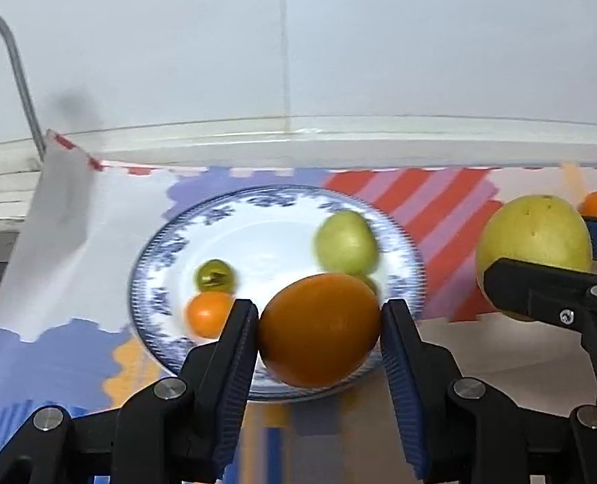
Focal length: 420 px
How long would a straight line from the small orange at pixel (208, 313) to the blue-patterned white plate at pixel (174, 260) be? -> I get 8.1 cm.
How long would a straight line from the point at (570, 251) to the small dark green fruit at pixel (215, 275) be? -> I get 22.1 cm.
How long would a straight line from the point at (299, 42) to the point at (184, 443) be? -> I get 35.4 cm.
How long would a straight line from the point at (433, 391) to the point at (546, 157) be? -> I get 42.4 cm.
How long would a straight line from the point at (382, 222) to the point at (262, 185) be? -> I get 12.2 cm.
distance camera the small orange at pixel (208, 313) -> I'd say 25.8 cm.
